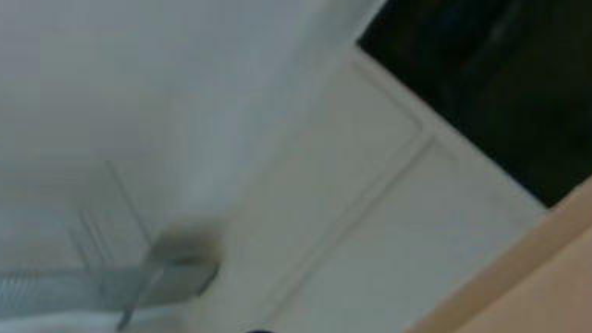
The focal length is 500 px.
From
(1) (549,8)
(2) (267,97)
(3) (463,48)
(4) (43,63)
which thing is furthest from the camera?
(2) (267,97)

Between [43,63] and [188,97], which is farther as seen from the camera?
[188,97]

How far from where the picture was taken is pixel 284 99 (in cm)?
237.5

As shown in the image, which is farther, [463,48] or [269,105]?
[269,105]

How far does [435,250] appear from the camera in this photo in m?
1.989

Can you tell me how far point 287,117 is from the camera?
8.016 feet

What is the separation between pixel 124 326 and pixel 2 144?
1092 mm

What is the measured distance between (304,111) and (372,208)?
1.921 ft

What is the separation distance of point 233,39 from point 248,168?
632mm

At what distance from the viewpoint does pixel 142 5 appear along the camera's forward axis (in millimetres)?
1887

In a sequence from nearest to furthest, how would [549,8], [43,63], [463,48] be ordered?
1. [43,63]
2. [549,8]
3. [463,48]

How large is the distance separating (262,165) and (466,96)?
3.184 ft

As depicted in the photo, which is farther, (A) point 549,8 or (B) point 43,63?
(A) point 549,8

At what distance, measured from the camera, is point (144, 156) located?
254.5cm

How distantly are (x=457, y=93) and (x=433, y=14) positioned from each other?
367 mm

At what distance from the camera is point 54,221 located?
2438 millimetres

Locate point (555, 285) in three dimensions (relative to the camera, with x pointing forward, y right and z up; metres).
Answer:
(0.517, 0.252, -0.118)

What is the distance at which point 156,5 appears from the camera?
191.9 cm

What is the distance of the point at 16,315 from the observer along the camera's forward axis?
74.86 inches

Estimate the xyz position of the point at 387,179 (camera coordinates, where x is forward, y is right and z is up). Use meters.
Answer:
(2.142, 0.372, -0.057)

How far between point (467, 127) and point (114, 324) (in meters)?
1.889

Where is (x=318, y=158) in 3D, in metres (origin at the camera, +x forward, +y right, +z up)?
(2.337, 0.095, 0.037)

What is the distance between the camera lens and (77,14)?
177.2 centimetres
